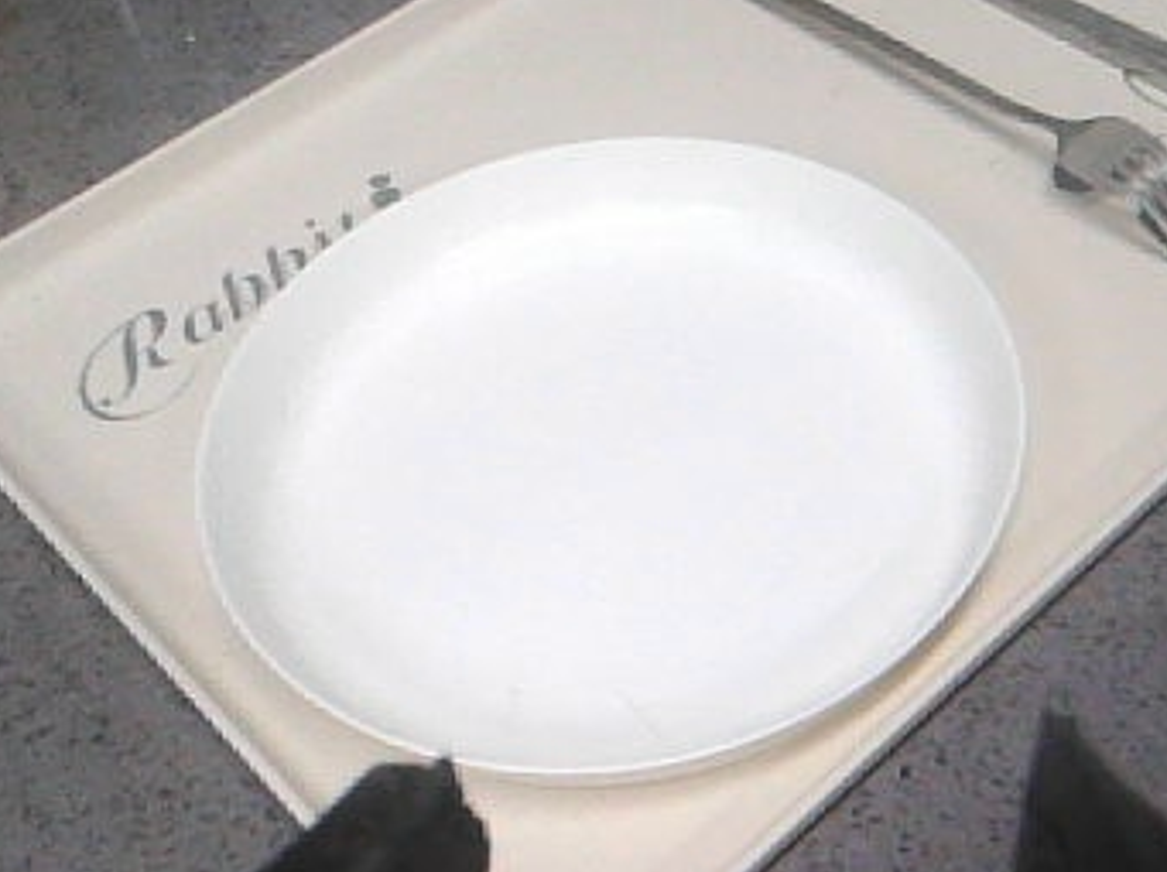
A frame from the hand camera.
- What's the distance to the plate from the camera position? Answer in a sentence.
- I'd estimate 0.388 meters.
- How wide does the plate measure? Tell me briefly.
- 0.181 meters or so.
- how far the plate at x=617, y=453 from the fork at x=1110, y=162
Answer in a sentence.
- The distance is about 0.155 meters.
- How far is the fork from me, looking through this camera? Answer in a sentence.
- It's roughly 0.437 meters from the lens.
